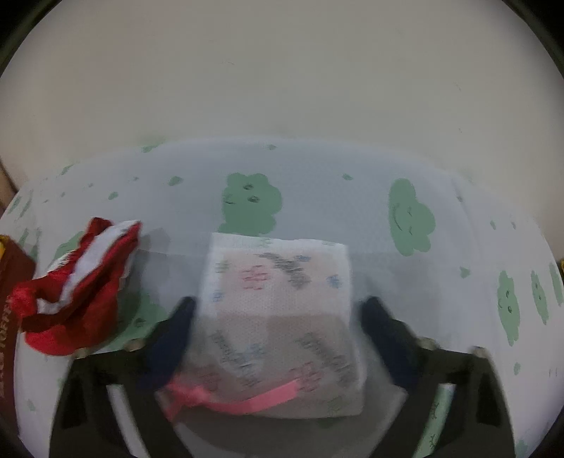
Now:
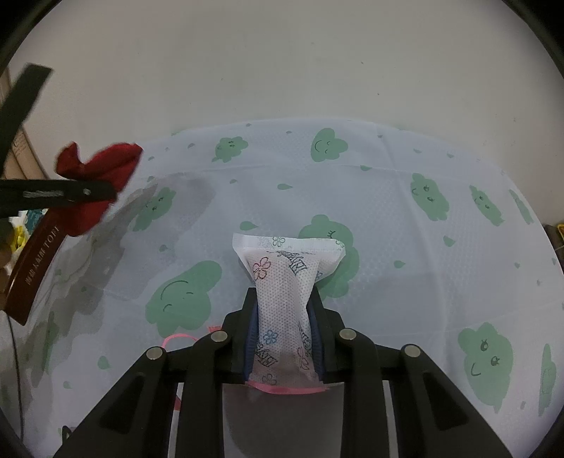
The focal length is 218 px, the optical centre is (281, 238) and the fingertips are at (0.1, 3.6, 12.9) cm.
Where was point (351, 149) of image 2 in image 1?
[438, 226]
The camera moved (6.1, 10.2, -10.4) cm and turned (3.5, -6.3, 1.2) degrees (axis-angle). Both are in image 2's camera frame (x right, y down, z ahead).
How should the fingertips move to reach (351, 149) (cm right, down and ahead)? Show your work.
Match in image 1: (438, 226)
Lens distortion: too large to triangulate
Estimated depth ~ 23.1 cm
Right of the camera ~ 8.2 cm
Down from the camera ~ -10.5 cm
From the fingertips = (right, down, depth) - fingertips = (8.2, -10.5, 23.1) - (0.1, 3.6, 12.9) = (8.1, -14.1, 10.2) cm
Is that point where the fingertips would close? no
